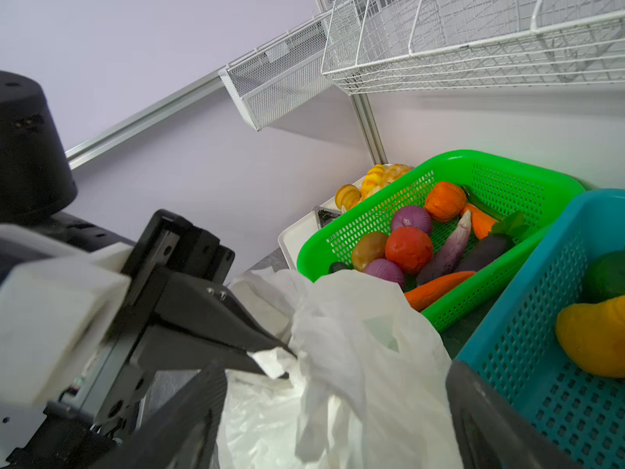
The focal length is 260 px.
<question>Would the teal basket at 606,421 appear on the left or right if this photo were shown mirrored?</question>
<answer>left</answer>
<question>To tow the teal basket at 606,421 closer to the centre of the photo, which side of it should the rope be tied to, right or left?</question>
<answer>left</answer>
